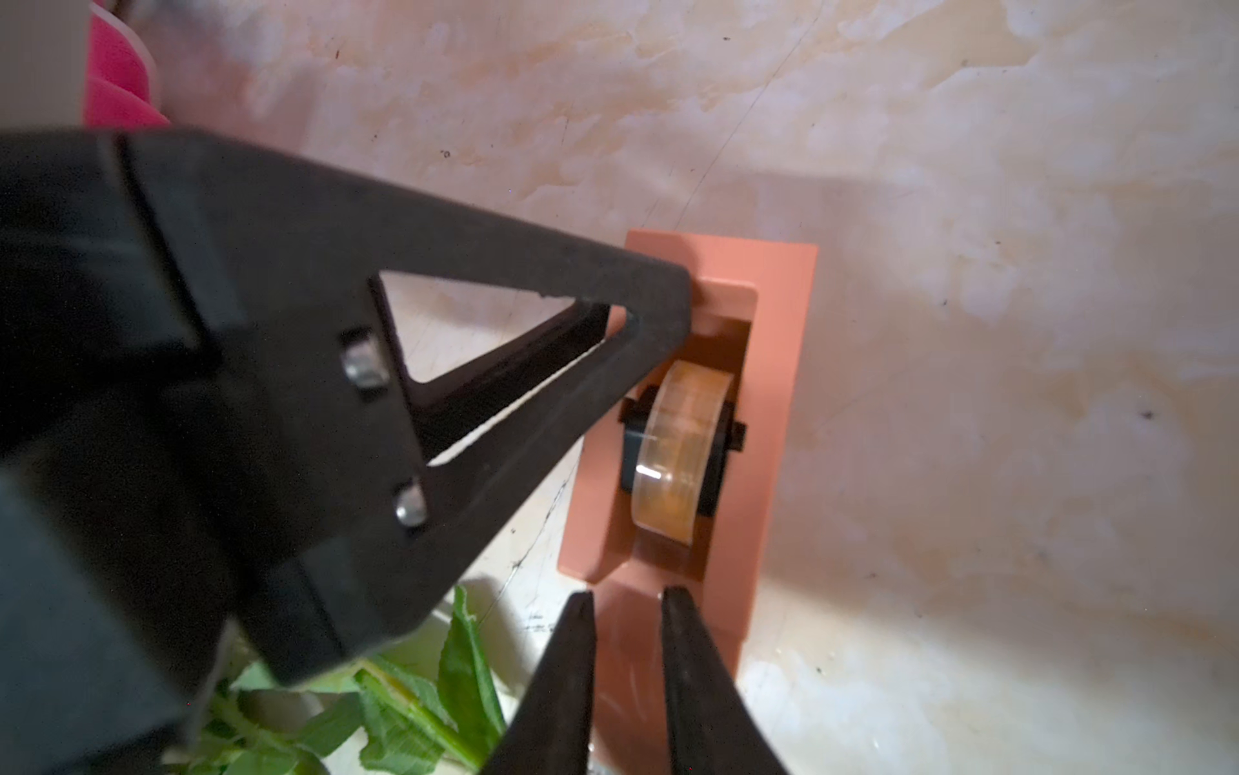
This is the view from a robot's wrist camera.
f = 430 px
<question>Teleop here, how wide is the tape roll at 673,456 so I can set the jaws?</question>
<answer>approximately 16 millimetres</answer>
